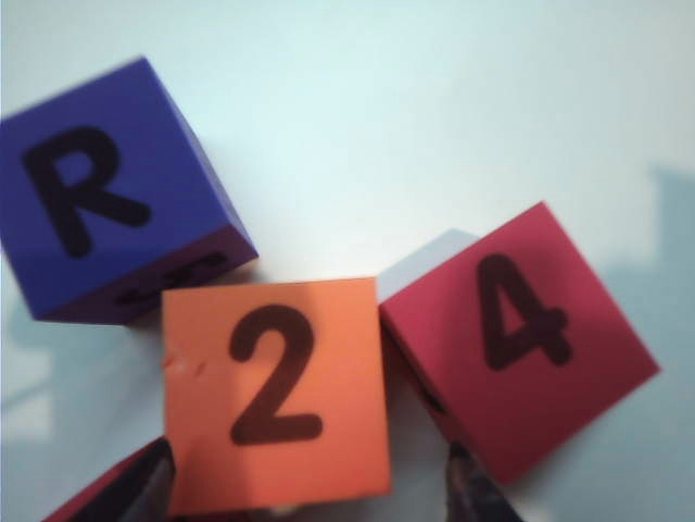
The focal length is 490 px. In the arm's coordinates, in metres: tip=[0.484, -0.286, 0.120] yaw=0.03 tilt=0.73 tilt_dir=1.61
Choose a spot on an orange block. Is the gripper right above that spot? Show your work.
Orange block: at (276, 412)
Where the gripper would land: (316, 446)
Gap right in the picture ≈ -0.010 m
Gap up in the picture ≈ 0.006 m
Picture right, in the arm's axes = (cos(yaw), sin(yaw)) = (cos(0.03), sin(0.03)) = (1.000, 0.030)
Picture up, in the arm's axes = (-sin(yaw), cos(yaw)) = (-0.030, 1.000)
Move = gap right × picture right + gap up × picture up = -0.010 × (1.000, 0.030) + 0.006 × (-0.030, 1.000) = (-0.010, 0.006) m
New position = tip + move = (0.484, -0.286) + (-0.010, 0.006) = (0.474, -0.280) m
Distance to move = √((-0.010)² + 0.006²) = 0.012 m
Lined up (within 0.02 m)? 0.012 < 0.02, so yes
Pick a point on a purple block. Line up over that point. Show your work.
Purple block: at (119, 214)
Where the gripper would land: (316, 446)
Gap right in the picture ≈ -0.049 m
Gap up in the picture ≈ 0.053 m
Picture right, in the arm's axes = (cos(yaw), sin(yaw)) = (cos(0.03), sin(0.03)) = (1.000, 0.030)
Picture up, in the arm's axes = (-sin(yaw), cos(yaw)) = (-0.030, 1.000)
Move = gap right × picture right + gap up × picture up = -0.049 × (1.000, 0.030) + 0.053 × (-0.030, 1.000) = (-0.051, 0.052) m
New position = tip + move = (0.484, -0.286) + (-0.051, 0.052) = (0.433, -0.234) m
Distance to move = √((-0.051)² + 0.052²) = 0.073 m
Lined up before the move (within 0.02 m)? 0.073 ≥ 0.02, so no
